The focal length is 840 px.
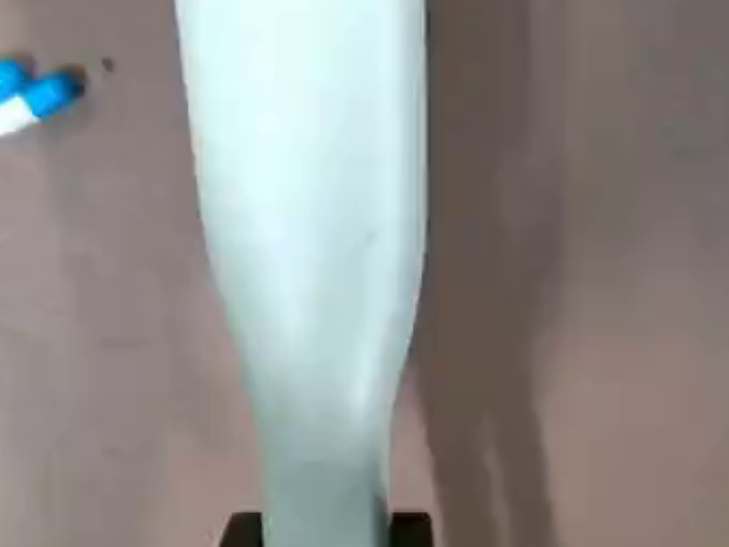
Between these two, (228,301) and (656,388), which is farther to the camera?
(656,388)

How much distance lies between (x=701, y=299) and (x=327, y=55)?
13.3 centimetres

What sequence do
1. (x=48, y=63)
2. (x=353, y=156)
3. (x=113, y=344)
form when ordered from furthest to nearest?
(x=113, y=344)
(x=48, y=63)
(x=353, y=156)

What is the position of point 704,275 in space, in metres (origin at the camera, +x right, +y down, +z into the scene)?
(0.082, 0.000, 0.200)

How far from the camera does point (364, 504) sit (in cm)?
13.0

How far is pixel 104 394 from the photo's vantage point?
20.4 centimetres

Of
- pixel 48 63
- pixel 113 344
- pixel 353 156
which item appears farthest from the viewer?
pixel 113 344

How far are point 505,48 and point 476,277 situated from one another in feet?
0.174

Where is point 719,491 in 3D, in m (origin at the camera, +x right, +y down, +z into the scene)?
(0.094, 0.058, 0.220)

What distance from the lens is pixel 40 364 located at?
201 mm

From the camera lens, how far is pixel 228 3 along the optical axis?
108mm

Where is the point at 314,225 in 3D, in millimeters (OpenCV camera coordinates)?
(-7, -7, 115)

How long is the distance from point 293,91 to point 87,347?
11.4 cm

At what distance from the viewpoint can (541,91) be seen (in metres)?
0.184

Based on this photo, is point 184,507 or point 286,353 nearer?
point 286,353

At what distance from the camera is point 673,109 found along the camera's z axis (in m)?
0.187

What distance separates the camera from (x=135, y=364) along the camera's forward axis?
0.202 meters

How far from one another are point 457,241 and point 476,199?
0.011 metres

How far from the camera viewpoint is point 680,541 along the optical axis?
0.225 m

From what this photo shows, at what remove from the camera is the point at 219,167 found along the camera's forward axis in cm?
11.6

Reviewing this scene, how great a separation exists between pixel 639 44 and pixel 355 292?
0.338 ft

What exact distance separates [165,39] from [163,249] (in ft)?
0.154
